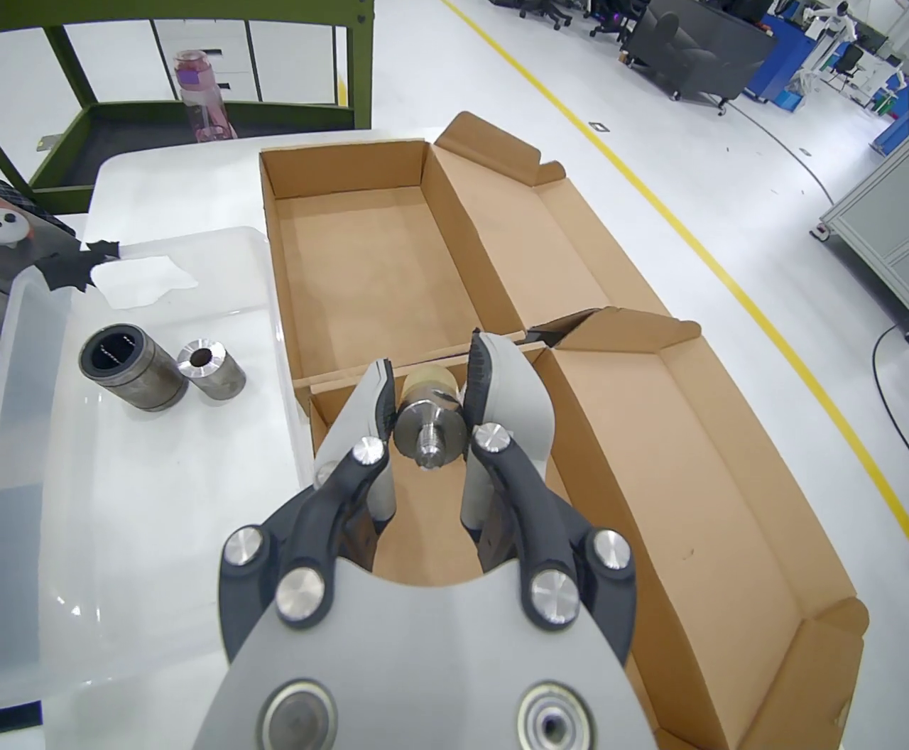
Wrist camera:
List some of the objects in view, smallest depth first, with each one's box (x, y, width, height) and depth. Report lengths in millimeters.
1. open cardboard box: [262, 114, 606, 636]; 251 mm
2. small silver metal cylinder: [177, 339, 69, 62]; 282 mm
3. small silver metal cylinder: [79, 324, 108, 88]; 285 mm
4. pink water bottle: [175, 50, 62, 93]; 614 mm
5. white drawer cabinet: [153, 19, 184, 85]; 1499 mm

